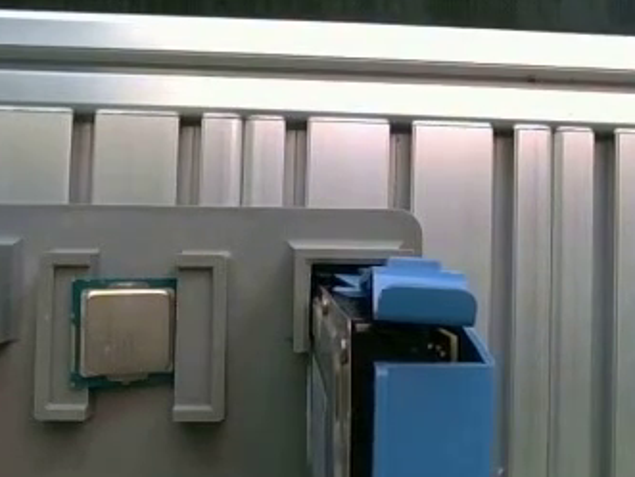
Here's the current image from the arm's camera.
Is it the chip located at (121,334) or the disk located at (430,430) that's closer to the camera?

the disk

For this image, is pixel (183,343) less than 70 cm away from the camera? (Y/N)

Y

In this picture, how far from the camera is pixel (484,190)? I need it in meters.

0.287 m

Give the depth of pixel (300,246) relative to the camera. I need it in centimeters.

27.0 cm

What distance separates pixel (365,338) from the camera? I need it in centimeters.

12.8 cm

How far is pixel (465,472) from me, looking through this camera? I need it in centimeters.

12.6 cm

